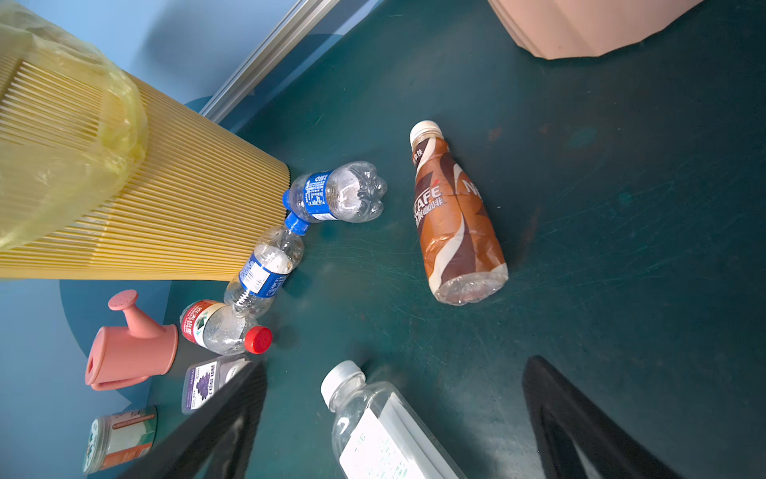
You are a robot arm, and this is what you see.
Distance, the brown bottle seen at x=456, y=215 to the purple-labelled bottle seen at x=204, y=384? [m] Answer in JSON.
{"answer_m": 0.426}
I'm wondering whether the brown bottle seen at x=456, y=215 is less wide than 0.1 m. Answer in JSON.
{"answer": true}
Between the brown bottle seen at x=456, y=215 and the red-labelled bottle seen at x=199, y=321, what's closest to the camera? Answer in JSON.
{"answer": "brown bottle"}
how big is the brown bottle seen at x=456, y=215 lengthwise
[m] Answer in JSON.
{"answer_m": 0.167}
